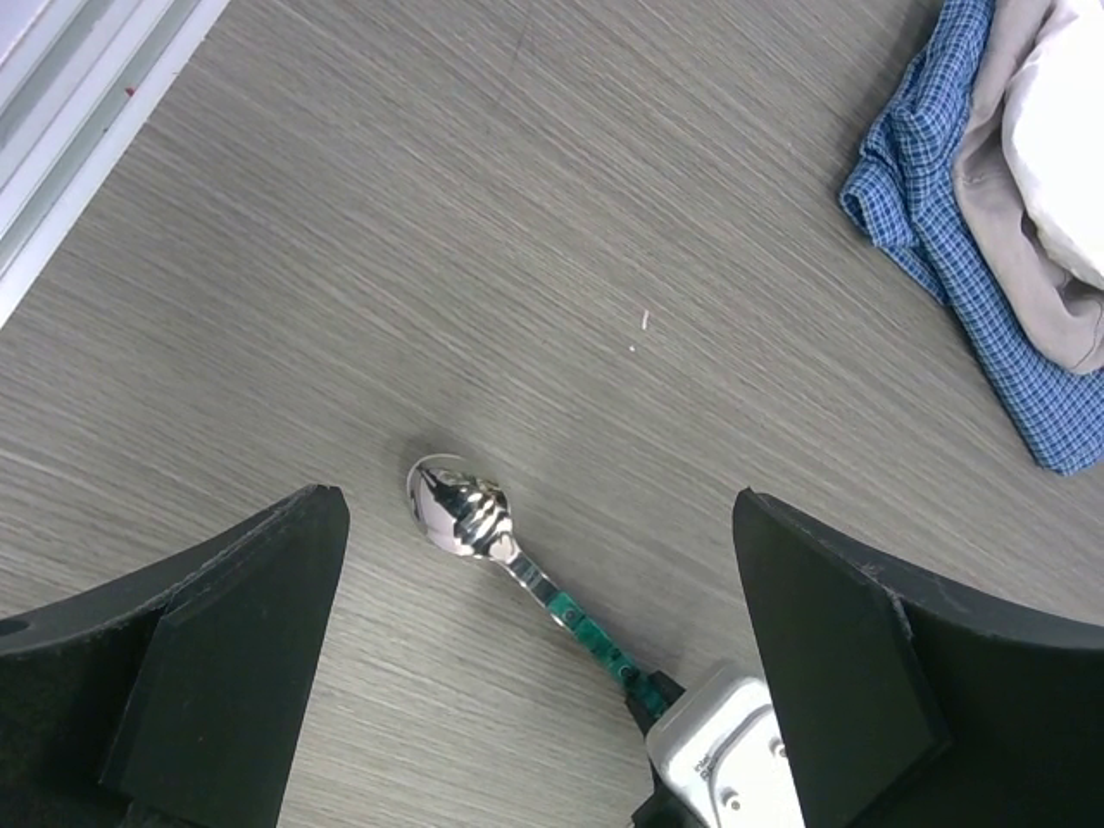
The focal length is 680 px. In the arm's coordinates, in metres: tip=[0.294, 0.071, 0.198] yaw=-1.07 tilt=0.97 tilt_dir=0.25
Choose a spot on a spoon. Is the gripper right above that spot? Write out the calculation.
Spoon: pixel (461, 509)
Going straight down, the gripper lands at: (416, 474)
Offset right in the image: about 0.019 m
Offset up in the image: about -0.016 m
Image right, in the arm's axes = (cos(yaw), sin(yaw)) = (cos(-1.07), sin(-1.07)) = (0.480, -0.877)
Image up, in the arm's axes = (-sin(yaw), cos(yaw)) = (0.877, 0.480)
Move = offset right * image right + offset up * image up = 0.019 * (0.480, -0.877) + (-0.016) * (0.877, 0.480) = (-0.005, -0.024) m
New position = tip + move = (0.294, 0.071) + (-0.005, -0.024) = (0.289, 0.047) m
Distance to move = sqrt((-0.005)^2 + (-0.024)^2) = 0.025 m
Lined up (within 0.02 m)? 0.025 >= 0.02, so no
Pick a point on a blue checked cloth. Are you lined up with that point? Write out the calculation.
Blue checked cloth: pixel (899, 197)
Going straight down, the gripper lands at: (416, 474)
Offset right in the image: about 0.280 m
Offset up in the image: about 0.160 m
Image right, in the arm's axes = (cos(yaw), sin(yaw)) = (cos(-1.07), sin(-1.07)) = (0.480, -0.877)
Image up, in the arm's axes = (-sin(yaw), cos(yaw)) = (0.877, 0.480)
Move = offset right * image right + offset up * image up = 0.280 * (0.480, -0.877) + 0.160 * (0.877, 0.480) = (0.275, -0.169) m
New position = tip + move = (0.294, 0.071) + (0.275, -0.169) = (0.569, -0.098) m
Distance to move = sqrt(0.275^2 + (-0.169)^2) = 0.323 m
Lined up (within 0.02 m)? 0.323 >= 0.02, so no
